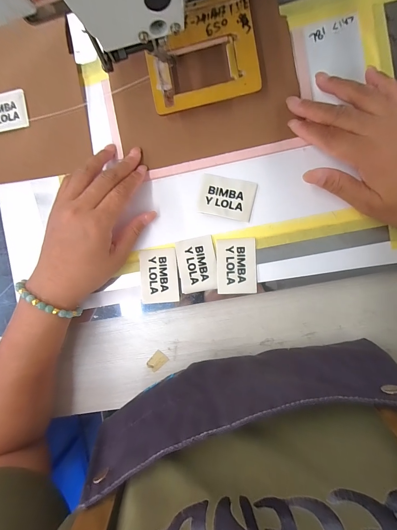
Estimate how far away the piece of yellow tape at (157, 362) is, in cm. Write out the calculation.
Endpoints: (163, 353), (149, 368)
Physical size ≈ 2.5 cm
Size in the image = √((163 − 149)² + (368 − 353)²) = 21 px
Focal length ≈ 260 px
Depth = focal length × physical size ÷ size in the image = 260 × 2.5 ÷ 21 = 31.0 cm
